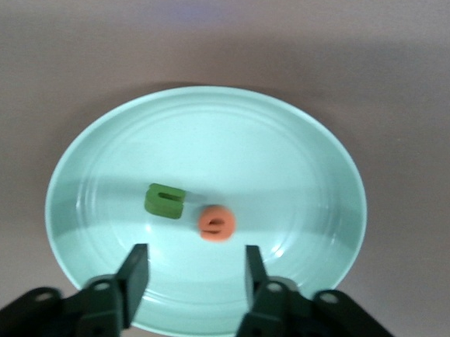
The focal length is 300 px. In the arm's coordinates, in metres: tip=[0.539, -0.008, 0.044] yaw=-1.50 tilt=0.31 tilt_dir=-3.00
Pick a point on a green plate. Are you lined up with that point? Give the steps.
Green plate: at (242, 151)
Spot straight below the gripper: (199, 216)
Error right in the image ≈ 0.028 m
Error up in the image ≈ 0.046 m
Image right, in the arm's axes = (cos(yaw), sin(yaw)) = (cos(-1.50), sin(-1.50)) = (0.071, -0.997)
Image up, in the arm's axes = (-sin(yaw), cos(yaw)) = (0.997, 0.071)
Move = error right * image right + error up * image up = 0.028 * (0.071, -0.997) + 0.046 * (0.997, 0.071) = (0.048, -0.025) m
New position = tip + move = (0.539, -0.008) + (0.048, -0.025) = (0.587, -0.033) m
Length of the move = sqrt(0.048^2 + (-0.025)^2) = 0.054 m
Lined up (within 0.02 m)? 0.054 >= 0.02, so no
